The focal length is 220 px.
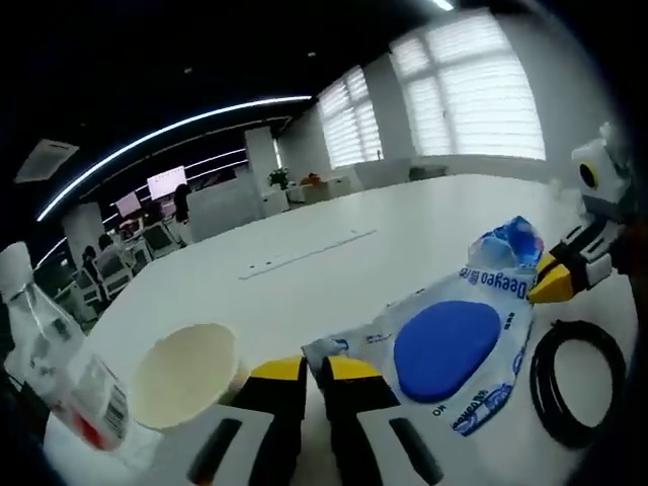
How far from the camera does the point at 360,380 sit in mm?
82

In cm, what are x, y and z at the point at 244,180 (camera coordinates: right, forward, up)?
(-44.4, 115.9, 44.9)

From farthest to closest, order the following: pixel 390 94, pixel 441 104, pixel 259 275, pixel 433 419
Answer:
pixel 390 94, pixel 441 104, pixel 259 275, pixel 433 419

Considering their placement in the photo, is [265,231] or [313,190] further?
[313,190]

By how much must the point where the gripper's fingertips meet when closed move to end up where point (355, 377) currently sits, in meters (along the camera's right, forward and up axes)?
(0.019, -0.040, -0.003)

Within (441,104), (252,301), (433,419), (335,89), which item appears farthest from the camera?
(335,89)

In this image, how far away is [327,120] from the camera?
4.044m

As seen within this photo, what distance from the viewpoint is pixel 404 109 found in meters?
2.397

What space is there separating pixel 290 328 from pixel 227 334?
137mm

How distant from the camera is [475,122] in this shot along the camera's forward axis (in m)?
1.598

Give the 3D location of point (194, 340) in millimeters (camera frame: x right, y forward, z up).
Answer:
(-69, 98, -47)

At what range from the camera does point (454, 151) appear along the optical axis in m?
1.989

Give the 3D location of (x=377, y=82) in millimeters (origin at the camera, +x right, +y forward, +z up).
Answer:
(946, 2572, 2871)

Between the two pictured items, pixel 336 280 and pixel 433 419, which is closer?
pixel 433 419

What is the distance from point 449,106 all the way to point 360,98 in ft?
5.786

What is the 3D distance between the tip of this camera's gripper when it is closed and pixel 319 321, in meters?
0.123

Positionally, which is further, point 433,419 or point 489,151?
point 489,151

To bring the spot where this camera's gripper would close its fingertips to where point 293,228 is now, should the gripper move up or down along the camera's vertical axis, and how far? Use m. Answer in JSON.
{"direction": "up", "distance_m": 0.136}

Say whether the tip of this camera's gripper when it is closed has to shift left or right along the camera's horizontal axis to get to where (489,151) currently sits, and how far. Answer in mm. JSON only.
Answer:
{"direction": "right", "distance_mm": 1841}

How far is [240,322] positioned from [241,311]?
0.072 ft

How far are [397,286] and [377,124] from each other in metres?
3.501

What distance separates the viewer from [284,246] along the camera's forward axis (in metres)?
0.480

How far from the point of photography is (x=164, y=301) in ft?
0.753

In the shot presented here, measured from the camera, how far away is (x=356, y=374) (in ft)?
0.286

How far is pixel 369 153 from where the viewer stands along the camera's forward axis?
3311mm

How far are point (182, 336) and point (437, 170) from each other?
2.866 metres

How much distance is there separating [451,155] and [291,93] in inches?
133.38
